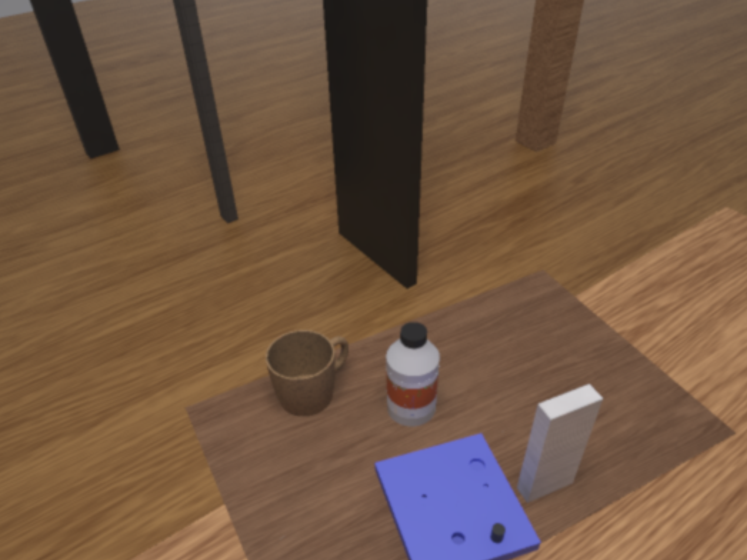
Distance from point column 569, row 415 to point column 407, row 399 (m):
0.199
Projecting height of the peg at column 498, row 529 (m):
0.017
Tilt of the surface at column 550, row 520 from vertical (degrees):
90
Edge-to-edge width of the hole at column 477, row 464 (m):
0.017
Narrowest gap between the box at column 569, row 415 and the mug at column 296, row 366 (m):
0.241
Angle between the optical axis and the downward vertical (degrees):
51
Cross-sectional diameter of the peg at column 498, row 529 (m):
0.013
